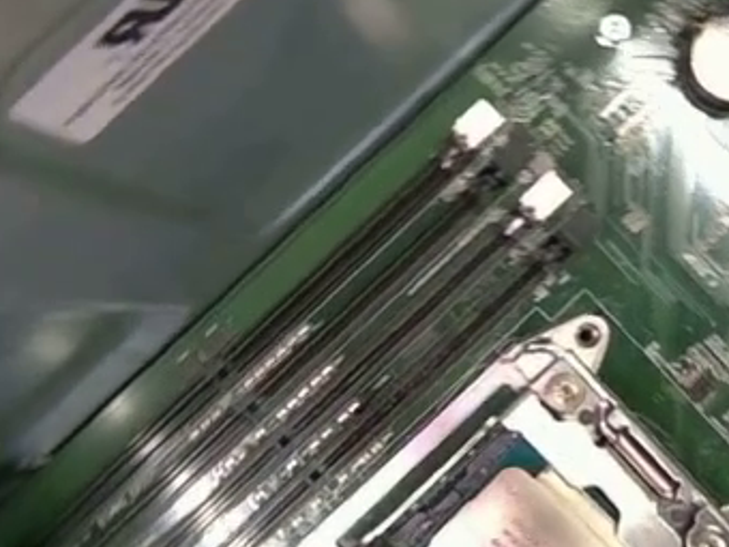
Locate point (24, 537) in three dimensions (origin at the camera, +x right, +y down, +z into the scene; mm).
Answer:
(-76, 60, 199)

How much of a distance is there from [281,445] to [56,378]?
50mm

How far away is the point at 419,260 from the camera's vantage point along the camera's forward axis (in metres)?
0.190

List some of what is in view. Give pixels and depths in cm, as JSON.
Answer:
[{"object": "motherboard socket", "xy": [612, 415], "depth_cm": 18.1}]

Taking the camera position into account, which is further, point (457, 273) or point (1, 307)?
point (457, 273)

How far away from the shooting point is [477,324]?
0.189 m

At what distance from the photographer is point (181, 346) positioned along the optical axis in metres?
0.197

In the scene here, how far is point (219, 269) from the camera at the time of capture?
0.184 m

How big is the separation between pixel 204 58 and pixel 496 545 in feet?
0.408

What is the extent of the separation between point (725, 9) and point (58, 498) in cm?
18.8

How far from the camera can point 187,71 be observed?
101mm

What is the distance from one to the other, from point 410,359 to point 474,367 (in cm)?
1.5

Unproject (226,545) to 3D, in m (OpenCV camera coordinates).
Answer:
(-0.031, 0.061, 0.195)

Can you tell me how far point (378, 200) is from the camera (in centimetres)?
19.2

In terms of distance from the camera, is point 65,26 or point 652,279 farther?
point 652,279

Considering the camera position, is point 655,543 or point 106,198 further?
point 655,543

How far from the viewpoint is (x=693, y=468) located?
7.28 inches

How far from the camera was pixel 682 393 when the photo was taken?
186mm
